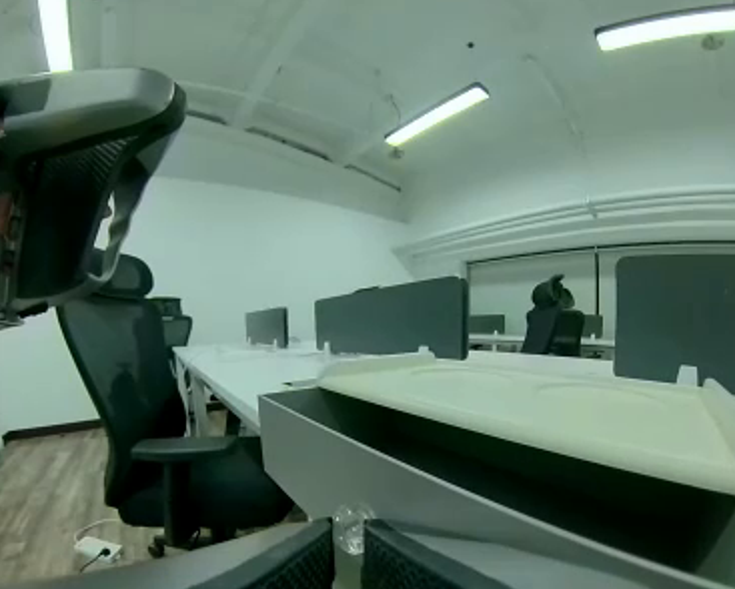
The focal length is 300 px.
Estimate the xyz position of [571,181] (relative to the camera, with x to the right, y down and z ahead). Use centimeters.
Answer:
(223.9, -134.4, 308.5)

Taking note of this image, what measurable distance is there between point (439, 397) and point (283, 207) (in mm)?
3860

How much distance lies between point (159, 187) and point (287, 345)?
8.048ft

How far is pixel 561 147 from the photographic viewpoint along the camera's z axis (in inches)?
124.63

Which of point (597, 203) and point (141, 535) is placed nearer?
point (141, 535)

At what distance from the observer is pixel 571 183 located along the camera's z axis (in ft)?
10.128

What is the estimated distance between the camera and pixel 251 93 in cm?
289.0

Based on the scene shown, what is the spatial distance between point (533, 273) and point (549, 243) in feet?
1.518

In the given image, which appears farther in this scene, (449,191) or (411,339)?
(449,191)

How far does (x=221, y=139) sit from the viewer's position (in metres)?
3.319

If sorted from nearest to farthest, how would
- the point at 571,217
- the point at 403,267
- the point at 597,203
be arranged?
the point at 597,203 < the point at 571,217 < the point at 403,267

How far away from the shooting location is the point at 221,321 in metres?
2.986

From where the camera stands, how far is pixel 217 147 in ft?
10.744

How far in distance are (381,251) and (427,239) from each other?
27.60 inches

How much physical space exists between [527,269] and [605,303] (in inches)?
43.21

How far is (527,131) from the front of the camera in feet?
11.460

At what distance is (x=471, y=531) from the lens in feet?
0.264

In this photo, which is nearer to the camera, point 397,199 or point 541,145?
point 541,145

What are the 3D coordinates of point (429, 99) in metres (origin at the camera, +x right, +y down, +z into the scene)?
(0.697, -2.213, 3.268)

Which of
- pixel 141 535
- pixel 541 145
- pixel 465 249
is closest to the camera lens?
pixel 141 535

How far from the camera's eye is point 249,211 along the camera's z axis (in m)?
3.397

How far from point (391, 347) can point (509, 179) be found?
3.565 meters

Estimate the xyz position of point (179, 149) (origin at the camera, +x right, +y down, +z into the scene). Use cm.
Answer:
(-201.8, -170.7, 299.9)
